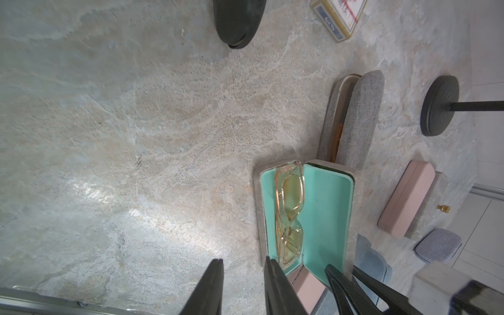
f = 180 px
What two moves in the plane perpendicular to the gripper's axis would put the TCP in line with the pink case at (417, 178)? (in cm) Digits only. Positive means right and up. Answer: [+35.8, -9.9]
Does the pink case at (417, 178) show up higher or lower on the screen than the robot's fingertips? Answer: higher
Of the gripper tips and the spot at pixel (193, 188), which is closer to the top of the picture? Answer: the spot at pixel (193, 188)
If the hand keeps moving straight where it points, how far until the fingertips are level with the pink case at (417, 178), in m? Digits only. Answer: 0.250
